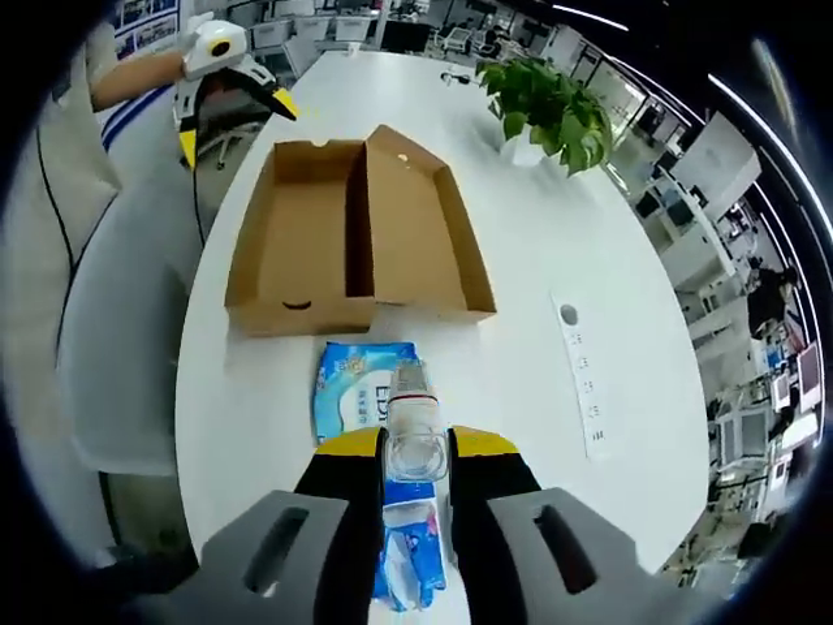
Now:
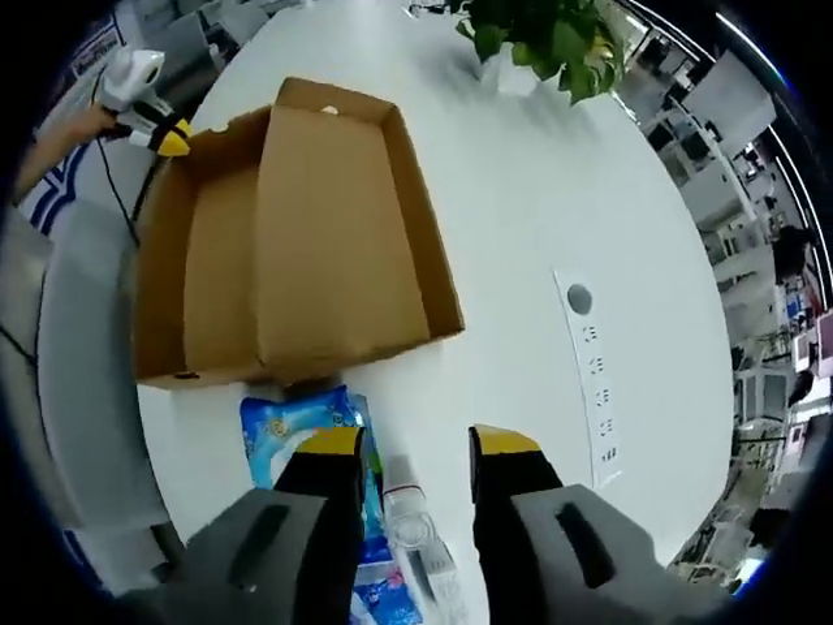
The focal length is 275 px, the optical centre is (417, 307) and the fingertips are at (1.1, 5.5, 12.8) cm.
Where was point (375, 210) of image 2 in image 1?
[434, 232]
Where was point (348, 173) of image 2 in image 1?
[417, 205]
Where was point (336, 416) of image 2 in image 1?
[405, 360]
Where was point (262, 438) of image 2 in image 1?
[336, 375]
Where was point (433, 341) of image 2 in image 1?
[476, 316]
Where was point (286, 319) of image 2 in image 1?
[388, 281]
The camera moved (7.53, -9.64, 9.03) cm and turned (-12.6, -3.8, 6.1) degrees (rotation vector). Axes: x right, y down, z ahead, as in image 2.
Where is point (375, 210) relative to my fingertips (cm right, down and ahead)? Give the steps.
Same point in image 1: (434, 232)
Lens distortion: small
Corrected for the turn = (434, 232) rotated by (12.6, 3.8, -6.1) degrees = (443, 158)
Shift in x = 443 − 375 = 68 px
Pixels from centre = 443 − 417 = 26 px
Depth = (focal length × move right − pixels from centre × move ahead) ÷ shift = (275 × 7.53 − 26 × 9.03) ÷ 68 = (2070.75 − 234.78) ÷ 68 = 1835.97 ÷ 68 = 27.0 cm
Right of the camera ≈ -4.4 cm
Down from the camera ≈ -10.1 cm
Offset = (right, down, depth) − fingertips = (-4.4, -10.1, 27.0) − (1.1, 5.5, 12.8) = (-5.5, -15.6, 14.2) cm
Is that point where the fingertips would close? no
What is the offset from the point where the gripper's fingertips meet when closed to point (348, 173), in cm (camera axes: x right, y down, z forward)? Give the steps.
Same point in image 1: (417, 205)
Lens distortion: too large to triangulate
Depth by eye ≈ 25.6 cm
Right of the camera ≈ -7.3 cm
Down from the camera ≈ -14.0 cm
Offset = (right, down, depth) − fingertips = (-7.3, -14.0, 25.6) − (1.1, 5.5, 12.8) = (-8.4, -19.5, 12.8) cm
Is that point where the fingertips would close? no
